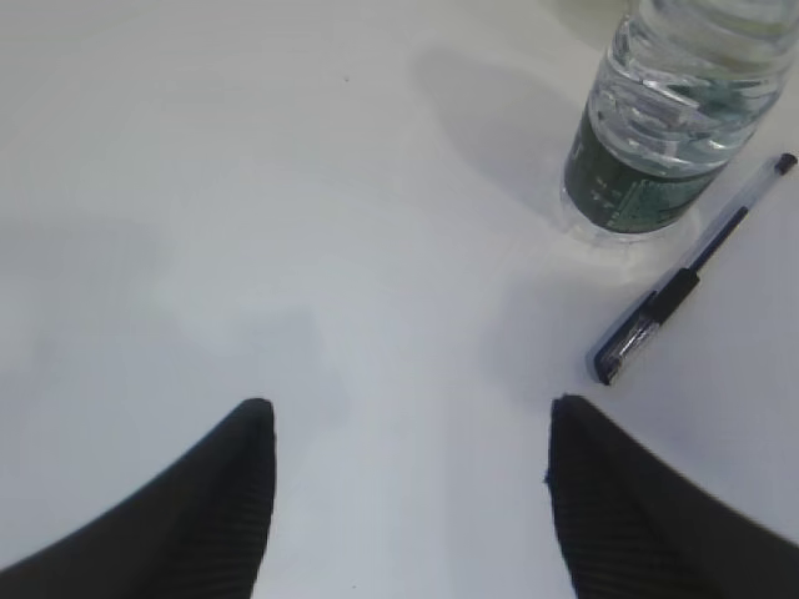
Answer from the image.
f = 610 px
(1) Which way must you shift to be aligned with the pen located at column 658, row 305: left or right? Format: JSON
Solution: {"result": "right"}
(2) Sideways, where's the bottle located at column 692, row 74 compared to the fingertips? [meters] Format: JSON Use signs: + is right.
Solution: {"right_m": 0.086}
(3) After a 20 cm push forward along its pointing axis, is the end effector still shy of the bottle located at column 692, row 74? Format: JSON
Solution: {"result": false}
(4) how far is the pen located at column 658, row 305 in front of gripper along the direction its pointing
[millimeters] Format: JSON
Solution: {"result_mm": 167}
